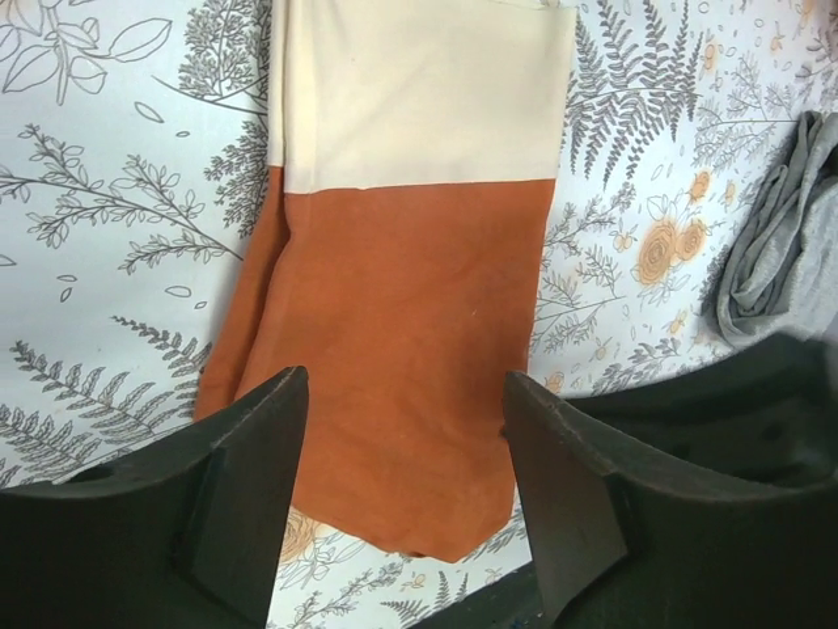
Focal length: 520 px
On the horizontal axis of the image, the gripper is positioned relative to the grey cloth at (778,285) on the left.
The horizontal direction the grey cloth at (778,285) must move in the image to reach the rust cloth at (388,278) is left.
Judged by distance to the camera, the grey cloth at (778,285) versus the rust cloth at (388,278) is farther.
